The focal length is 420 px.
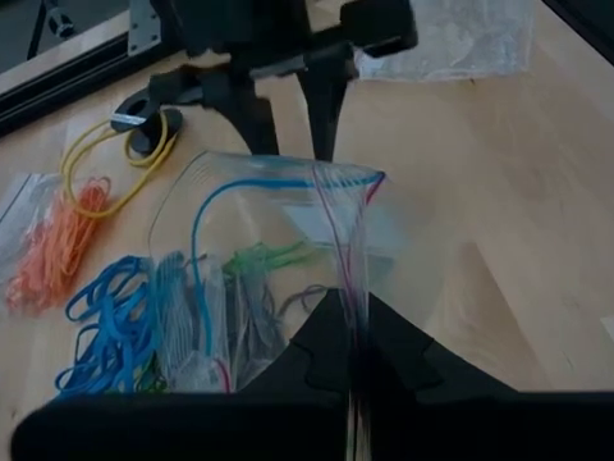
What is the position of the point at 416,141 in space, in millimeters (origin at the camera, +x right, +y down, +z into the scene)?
(93, -75, 349)

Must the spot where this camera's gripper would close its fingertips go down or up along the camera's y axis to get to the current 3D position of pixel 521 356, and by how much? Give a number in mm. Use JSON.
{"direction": "down", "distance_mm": 56}

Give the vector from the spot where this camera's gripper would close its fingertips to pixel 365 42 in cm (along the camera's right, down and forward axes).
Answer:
(2.1, -12.6, 12.5)

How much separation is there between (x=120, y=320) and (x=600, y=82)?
0.422m

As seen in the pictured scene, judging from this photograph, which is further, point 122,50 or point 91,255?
point 122,50

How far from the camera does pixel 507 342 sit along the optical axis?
25.0 cm

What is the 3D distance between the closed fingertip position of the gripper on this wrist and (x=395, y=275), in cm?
19.4

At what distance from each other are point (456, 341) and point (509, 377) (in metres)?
0.036

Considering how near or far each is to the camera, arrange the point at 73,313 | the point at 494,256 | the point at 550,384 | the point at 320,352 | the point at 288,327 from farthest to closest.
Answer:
the point at 73,313 → the point at 288,327 → the point at 494,256 → the point at 550,384 → the point at 320,352

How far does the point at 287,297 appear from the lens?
31.5cm

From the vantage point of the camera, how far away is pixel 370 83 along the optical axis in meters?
0.402

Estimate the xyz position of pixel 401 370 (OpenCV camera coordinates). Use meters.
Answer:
(0.015, 0.022, 0.064)

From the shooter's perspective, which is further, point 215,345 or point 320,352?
point 215,345

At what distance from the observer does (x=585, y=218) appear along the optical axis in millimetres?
272

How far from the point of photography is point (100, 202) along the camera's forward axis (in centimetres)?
42.5

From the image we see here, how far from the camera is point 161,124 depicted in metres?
0.446

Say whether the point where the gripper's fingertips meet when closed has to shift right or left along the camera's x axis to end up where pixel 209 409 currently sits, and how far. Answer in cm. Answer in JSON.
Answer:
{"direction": "left", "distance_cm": 2.1}

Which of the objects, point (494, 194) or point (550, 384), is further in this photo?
point (494, 194)

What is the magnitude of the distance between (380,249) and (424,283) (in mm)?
42

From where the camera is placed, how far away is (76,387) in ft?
1.068

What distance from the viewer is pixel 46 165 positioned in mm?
518

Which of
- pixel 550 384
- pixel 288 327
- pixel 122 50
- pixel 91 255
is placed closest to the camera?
pixel 550 384

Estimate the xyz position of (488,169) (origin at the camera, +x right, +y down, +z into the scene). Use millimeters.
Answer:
(139, -47, 314)

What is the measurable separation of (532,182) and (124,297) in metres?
0.341

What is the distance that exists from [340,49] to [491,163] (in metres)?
0.150

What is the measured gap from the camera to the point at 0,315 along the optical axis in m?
0.409

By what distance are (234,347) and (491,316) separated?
0.177 meters
